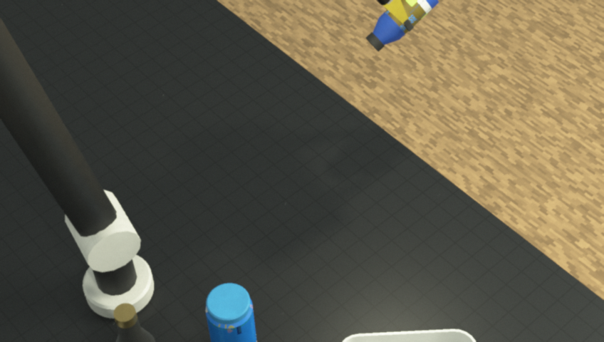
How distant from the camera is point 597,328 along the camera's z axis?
1.597 metres

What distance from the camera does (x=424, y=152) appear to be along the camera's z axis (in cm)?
297.3

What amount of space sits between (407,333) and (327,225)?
0.895 feet

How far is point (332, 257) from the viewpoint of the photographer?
169.9 cm

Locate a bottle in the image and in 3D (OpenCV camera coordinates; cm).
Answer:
(394, 26), at (14.3, -22.2, 154.3)

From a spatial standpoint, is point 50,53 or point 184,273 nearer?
point 184,273

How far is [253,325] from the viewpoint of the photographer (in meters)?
1.517

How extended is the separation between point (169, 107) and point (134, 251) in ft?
1.530

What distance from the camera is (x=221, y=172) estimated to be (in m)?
1.828

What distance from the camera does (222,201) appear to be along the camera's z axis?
5.850 feet

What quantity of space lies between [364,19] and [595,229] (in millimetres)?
1073

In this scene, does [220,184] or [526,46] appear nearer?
[220,184]

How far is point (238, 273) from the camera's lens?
168.3cm

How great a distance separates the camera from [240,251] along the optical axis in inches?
67.39

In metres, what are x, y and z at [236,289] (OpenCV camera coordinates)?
(-0.098, 0.176, 1.487)

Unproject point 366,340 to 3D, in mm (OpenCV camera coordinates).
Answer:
(100, 263, 1564)

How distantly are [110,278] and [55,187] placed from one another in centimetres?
24.8

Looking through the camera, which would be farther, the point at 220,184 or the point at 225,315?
the point at 220,184
